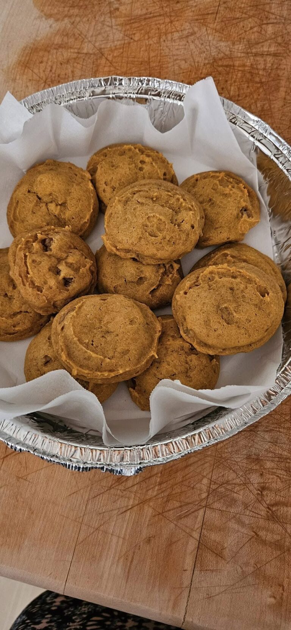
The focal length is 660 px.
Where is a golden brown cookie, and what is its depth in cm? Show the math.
Position in the image: (227, 308)
Edges: (173, 312), (283, 305)
Apparent size = √((283 - 173)² + (312 - 305)²) = 110 px
Physical size ≈ 6.9 cm
Depth = focal length · physical size / apparent size = 660 · 6.9 / 110 = 41.4 cm
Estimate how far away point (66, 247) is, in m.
0.434
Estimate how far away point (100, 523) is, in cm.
44.7
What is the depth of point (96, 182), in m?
0.473
